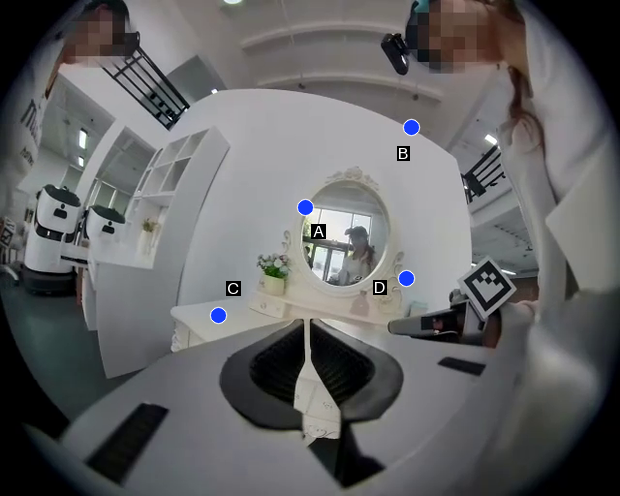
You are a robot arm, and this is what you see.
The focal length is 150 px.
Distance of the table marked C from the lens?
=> approximately 45.2cm
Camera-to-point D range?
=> approximately 62.3cm
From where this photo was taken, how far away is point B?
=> approximately 84.0cm
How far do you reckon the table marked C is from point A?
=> approximately 63.5cm
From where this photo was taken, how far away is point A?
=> approximately 76.4cm
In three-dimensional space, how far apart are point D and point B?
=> approximately 121.9cm
